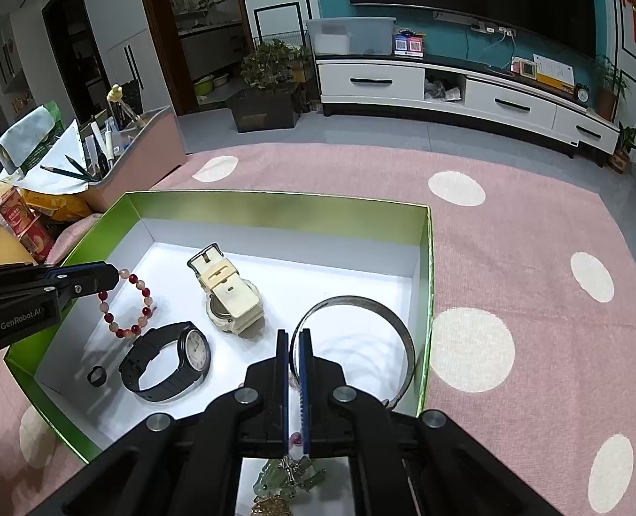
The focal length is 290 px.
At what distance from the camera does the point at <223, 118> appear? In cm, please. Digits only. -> 191.3
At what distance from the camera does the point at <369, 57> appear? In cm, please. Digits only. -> 128.4
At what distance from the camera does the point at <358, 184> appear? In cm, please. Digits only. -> 32.7
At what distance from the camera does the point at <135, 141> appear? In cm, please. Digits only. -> 32.8
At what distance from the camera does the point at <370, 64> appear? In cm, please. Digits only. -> 130.6
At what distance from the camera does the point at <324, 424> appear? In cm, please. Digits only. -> 7.1
